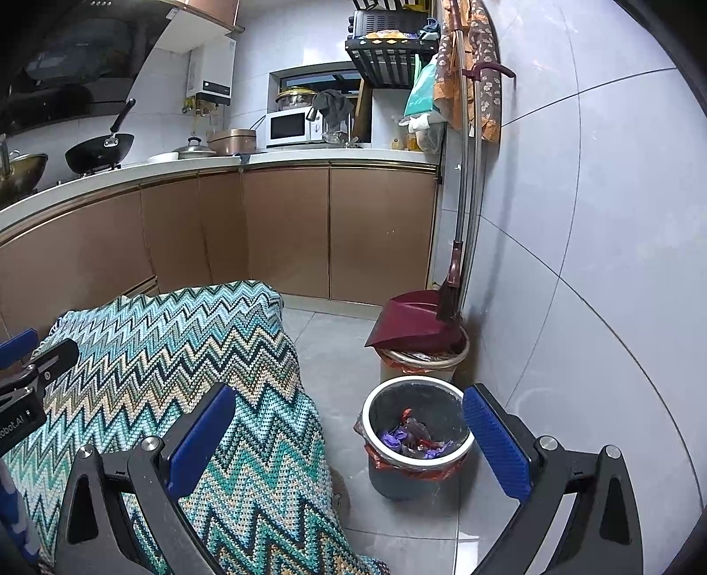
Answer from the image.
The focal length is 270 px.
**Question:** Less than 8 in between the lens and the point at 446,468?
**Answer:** No

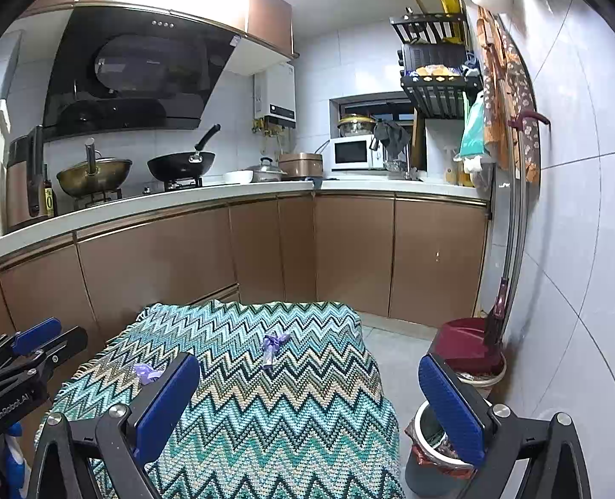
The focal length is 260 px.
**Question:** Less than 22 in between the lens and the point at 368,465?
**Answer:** Yes

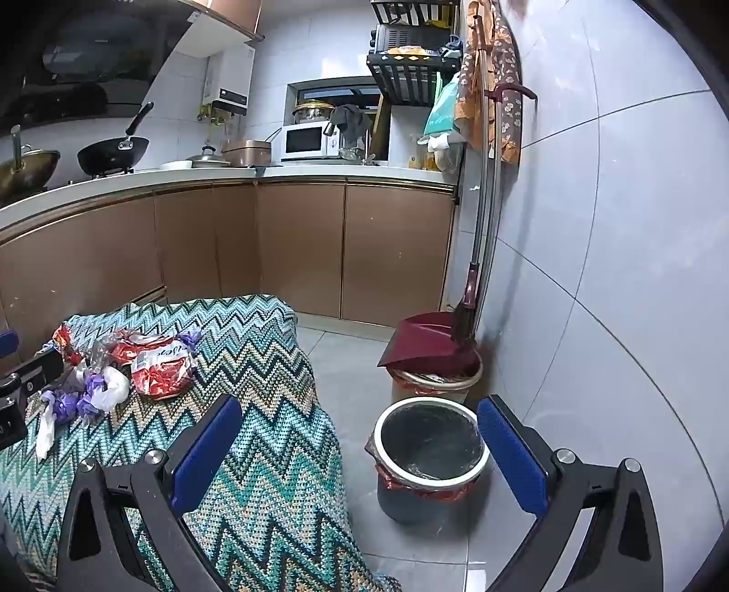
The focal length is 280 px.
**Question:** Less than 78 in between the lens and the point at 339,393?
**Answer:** Yes

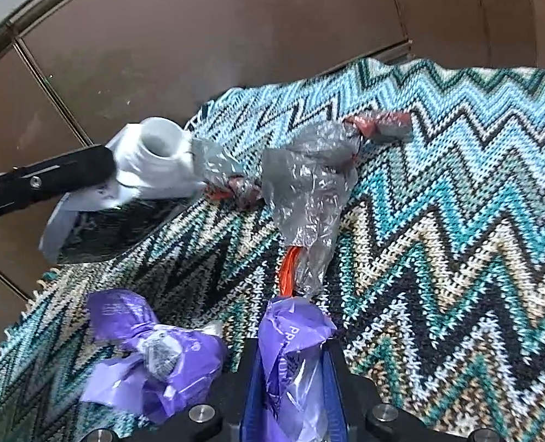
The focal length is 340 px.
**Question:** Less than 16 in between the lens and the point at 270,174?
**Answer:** Yes

